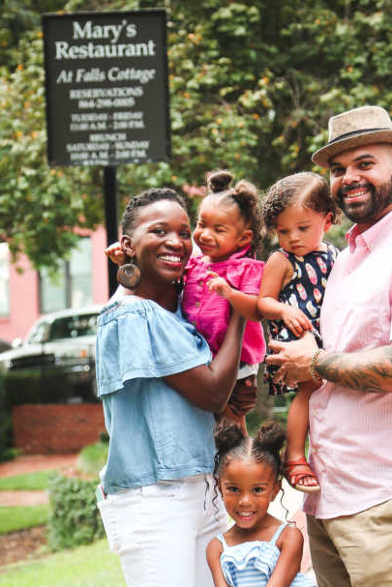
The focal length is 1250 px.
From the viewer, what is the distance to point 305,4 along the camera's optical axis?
15.4m

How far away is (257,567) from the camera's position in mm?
3608

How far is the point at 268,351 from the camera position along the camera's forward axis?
3554mm

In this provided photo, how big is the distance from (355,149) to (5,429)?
16.4 m

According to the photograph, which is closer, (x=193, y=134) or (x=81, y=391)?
(x=193, y=134)

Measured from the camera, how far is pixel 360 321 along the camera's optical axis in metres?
3.43

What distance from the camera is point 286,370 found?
3.46m

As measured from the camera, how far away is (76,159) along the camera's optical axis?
8.86m

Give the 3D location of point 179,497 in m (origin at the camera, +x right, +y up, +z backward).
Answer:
(-0.05, -0.61, -3.69)

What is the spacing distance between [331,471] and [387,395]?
0.88 ft

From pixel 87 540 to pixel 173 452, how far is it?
7.06 meters

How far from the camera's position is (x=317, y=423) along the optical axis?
3531 millimetres

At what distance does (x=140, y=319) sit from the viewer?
3645 millimetres

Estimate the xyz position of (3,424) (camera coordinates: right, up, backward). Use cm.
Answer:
(-297, -202, -1922)

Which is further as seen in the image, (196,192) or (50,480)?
(196,192)

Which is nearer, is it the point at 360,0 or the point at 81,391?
the point at 360,0

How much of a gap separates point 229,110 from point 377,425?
11.1m

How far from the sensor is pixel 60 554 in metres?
10.1

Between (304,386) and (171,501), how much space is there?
1.76ft

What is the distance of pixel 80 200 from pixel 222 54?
2446mm

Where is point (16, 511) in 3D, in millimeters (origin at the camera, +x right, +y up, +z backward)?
(-1887, -2296, -13093)

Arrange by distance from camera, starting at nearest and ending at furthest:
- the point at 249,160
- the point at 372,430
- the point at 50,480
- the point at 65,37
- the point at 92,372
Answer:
the point at 372,430
the point at 65,37
the point at 50,480
the point at 249,160
the point at 92,372

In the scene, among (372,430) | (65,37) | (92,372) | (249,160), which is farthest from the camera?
(92,372)
